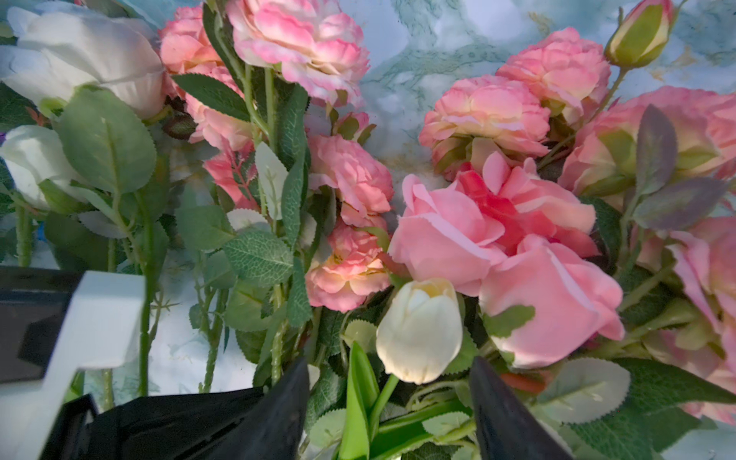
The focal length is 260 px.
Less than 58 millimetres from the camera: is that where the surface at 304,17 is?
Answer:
no
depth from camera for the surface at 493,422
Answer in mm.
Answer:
74
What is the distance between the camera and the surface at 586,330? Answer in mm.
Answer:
107
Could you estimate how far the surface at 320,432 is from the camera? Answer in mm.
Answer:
156
